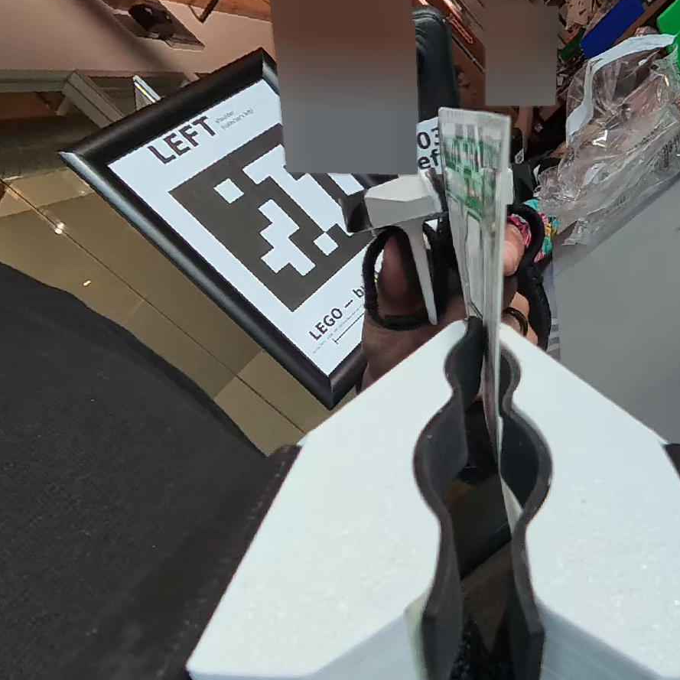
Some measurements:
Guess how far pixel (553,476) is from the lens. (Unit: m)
0.083m.

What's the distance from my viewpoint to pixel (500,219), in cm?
11.9cm.

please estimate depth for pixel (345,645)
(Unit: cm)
6.6cm.

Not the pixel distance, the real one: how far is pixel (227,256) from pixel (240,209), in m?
0.054m.

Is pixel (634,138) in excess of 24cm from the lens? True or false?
True.

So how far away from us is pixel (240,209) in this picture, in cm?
64.7cm.

